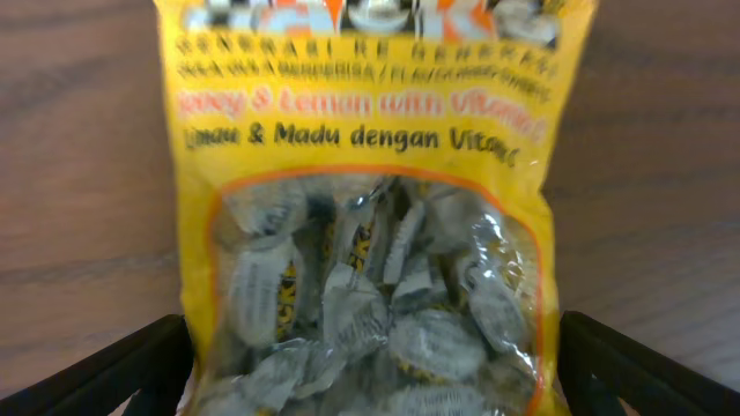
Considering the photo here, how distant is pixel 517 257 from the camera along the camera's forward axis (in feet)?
0.277

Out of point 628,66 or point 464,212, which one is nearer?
point 464,212

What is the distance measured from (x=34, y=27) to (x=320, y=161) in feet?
0.343

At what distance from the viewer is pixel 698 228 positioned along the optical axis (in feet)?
0.372

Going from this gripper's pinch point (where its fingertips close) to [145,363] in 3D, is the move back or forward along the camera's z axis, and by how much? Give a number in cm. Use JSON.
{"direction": "back", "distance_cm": 1.8}

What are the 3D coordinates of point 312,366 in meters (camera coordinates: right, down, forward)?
(-0.011, 0.034, 0.079)

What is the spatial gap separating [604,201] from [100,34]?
0.528ft

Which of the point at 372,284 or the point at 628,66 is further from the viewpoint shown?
the point at 628,66

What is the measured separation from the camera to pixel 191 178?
83 mm

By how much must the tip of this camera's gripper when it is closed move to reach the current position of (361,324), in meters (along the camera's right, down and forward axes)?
(-0.001, -0.010, -0.015)

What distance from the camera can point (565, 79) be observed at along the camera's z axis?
90 mm

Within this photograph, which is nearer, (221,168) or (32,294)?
(221,168)

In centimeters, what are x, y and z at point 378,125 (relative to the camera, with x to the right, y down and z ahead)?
(0.3, -1.8, 8.3)

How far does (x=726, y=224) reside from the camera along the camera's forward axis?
114 mm

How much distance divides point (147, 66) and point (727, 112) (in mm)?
179

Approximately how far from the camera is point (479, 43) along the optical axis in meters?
0.084

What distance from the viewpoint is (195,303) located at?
0.084 metres

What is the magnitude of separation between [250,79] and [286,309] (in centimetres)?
5.1

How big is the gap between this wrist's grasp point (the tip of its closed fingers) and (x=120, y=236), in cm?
7.8

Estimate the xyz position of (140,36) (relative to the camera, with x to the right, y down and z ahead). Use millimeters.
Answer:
(-69, -52, 113)

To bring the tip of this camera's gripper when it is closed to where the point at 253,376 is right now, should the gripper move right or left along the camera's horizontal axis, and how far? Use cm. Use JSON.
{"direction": "left", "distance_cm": 2.3}

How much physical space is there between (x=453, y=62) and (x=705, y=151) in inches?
3.62

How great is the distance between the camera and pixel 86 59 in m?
0.112

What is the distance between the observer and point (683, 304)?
0.112 m
